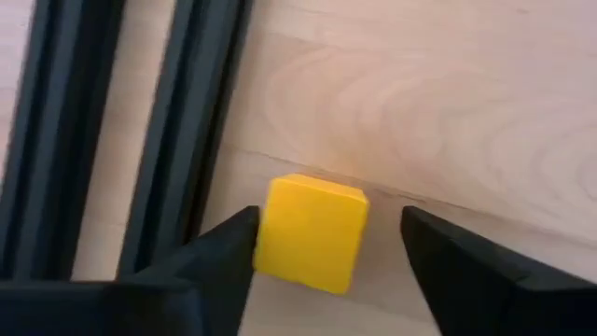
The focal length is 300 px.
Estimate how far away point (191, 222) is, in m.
0.12
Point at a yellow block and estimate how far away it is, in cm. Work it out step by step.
Pixel: (313, 232)
Endpoints: (259, 217), (360, 244)
Span in the image = sqrt((360 - 259)^2 + (244 - 217)^2) = 105 px
True span: about 3.1 cm
Depth = focal length * true span / span in the image = 300 * 3.1 / 105 = 8.9 cm
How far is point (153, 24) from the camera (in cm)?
12.3
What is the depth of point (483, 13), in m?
0.10
